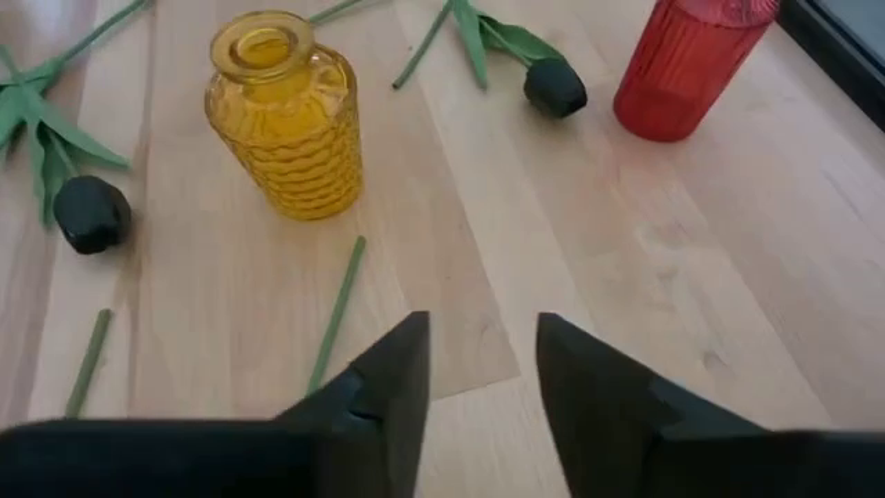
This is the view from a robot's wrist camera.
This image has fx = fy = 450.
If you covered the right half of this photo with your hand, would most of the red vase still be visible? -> No.
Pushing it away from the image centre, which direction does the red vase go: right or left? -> Right.
